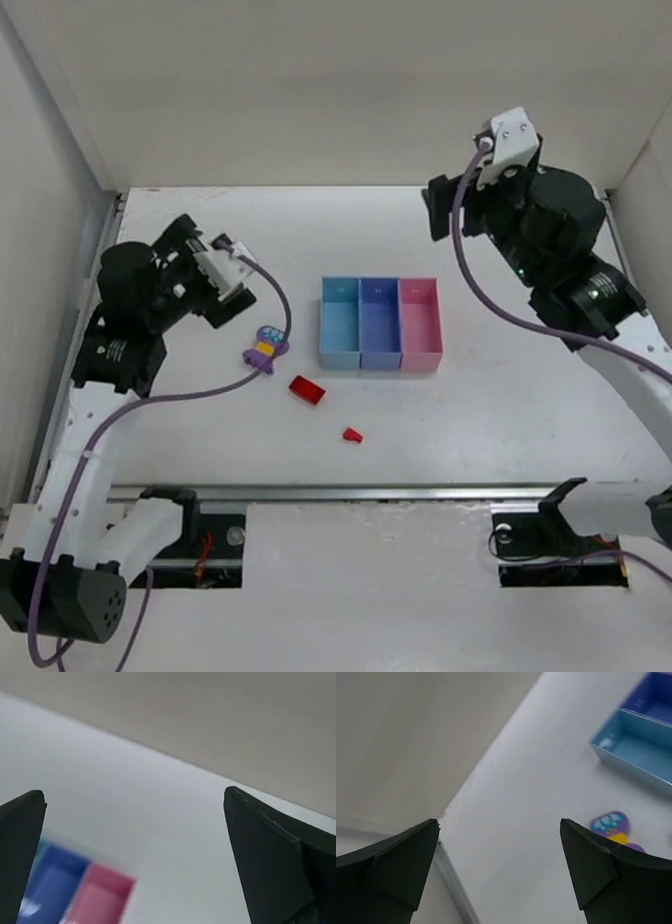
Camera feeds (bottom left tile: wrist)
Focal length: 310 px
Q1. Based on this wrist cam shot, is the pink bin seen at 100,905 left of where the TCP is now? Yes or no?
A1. yes

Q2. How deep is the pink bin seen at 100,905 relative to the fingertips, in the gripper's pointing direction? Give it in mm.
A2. 53 millimetres

